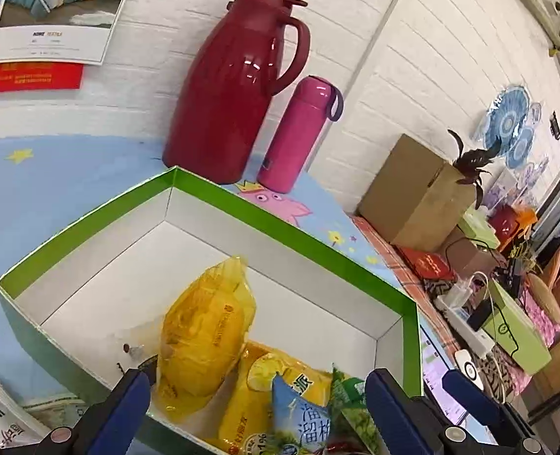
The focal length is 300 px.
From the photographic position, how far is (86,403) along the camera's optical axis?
0.137 m

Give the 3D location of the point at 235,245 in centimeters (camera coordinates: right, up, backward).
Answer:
(-4.4, -1.8, -30.3)

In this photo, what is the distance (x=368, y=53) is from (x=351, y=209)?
418 mm

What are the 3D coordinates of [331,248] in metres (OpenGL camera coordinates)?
(0.047, -0.019, -0.275)

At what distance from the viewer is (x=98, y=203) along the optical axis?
0.300 metres

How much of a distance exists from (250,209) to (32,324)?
0.207 metres

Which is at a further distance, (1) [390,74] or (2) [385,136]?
(2) [385,136]

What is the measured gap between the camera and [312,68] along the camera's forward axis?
1.686ft

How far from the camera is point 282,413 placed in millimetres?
138

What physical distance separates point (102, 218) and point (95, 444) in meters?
0.184

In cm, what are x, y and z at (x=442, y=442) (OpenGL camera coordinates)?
(4.7, -5.5, -5.8)

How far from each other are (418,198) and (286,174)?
0.349 metres

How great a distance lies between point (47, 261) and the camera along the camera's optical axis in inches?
6.03

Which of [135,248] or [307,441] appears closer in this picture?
[307,441]

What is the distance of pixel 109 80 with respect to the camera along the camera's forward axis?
15.15 inches

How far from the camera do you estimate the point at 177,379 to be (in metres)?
0.147

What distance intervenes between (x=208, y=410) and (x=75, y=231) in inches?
6.10

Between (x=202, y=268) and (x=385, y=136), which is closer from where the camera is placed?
(x=202, y=268)

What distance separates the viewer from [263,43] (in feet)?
1.153

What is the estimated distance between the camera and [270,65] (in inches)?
14.60

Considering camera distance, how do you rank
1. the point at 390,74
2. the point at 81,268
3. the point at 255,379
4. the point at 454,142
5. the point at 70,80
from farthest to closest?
the point at 454,142, the point at 390,74, the point at 70,80, the point at 81,268, the point at 255,379

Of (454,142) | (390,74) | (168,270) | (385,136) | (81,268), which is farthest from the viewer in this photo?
(454,142)

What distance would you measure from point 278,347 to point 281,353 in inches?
1.74
